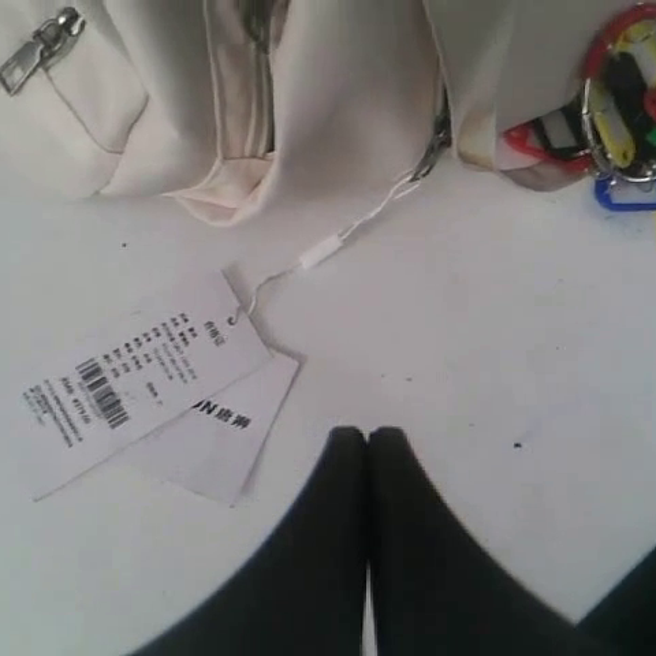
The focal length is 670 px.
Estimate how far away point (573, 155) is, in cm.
34.2
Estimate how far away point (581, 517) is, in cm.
30.7
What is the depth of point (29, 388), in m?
0.275
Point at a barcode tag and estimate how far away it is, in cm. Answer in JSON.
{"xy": [182, 347], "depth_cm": 29.1}
